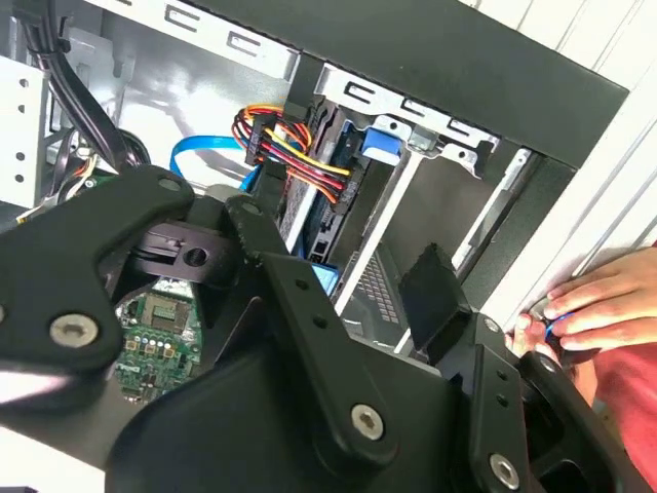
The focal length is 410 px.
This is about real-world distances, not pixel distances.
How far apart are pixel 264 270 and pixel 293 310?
0.046 feet

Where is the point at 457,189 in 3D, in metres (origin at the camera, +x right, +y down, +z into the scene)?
(0.082, -0.034, 0.255)

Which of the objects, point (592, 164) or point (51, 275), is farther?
point (592, 164)

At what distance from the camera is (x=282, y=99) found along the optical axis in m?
0.319

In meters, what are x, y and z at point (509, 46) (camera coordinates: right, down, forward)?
(0.069, -0.075, 0.152)

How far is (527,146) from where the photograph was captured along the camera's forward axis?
0.565 ft

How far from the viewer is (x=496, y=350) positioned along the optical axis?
0.107 metres

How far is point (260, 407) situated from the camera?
6.5 cm

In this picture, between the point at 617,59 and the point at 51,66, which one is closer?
the point at 51,66

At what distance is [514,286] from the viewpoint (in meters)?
0.435

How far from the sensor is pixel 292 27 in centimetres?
14.4

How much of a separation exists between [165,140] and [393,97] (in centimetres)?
22.8

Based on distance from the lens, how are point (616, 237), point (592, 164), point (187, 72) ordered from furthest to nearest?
point (616, 237) → point (592, 164) → point (187, 72)

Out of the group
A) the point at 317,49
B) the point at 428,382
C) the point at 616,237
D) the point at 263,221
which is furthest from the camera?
the point at 616,237

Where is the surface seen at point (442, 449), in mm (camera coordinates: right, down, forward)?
(21, 37, 73)

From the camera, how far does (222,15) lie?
0.142 meters

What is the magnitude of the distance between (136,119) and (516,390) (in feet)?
1.061

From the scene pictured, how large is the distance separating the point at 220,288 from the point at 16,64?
126 millimetres

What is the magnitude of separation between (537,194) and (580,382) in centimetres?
36.2

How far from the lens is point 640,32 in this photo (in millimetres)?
319

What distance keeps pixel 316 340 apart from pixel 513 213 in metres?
0.147

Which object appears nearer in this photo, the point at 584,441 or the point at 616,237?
the point at 584,441

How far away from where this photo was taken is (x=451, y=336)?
0.390 feet
